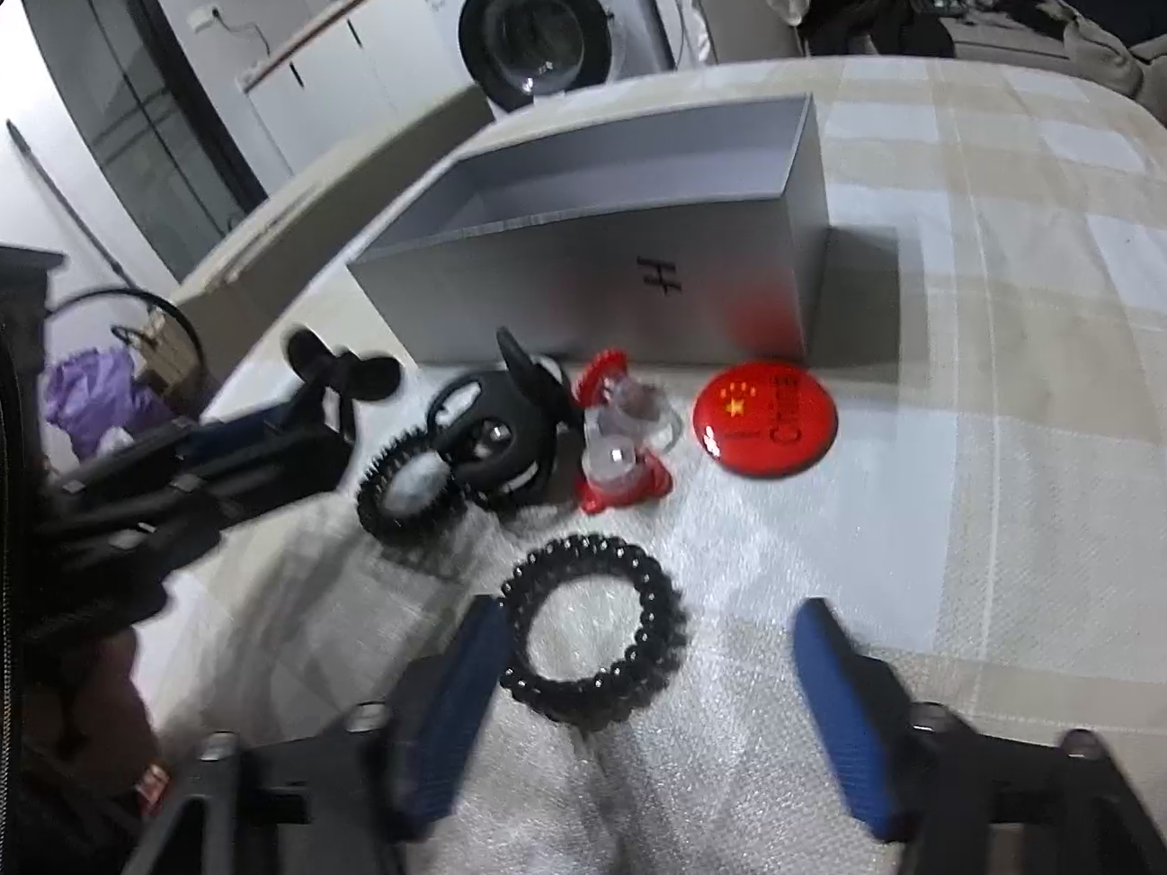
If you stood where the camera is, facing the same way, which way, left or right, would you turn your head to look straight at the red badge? right
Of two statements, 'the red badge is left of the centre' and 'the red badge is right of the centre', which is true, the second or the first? the second
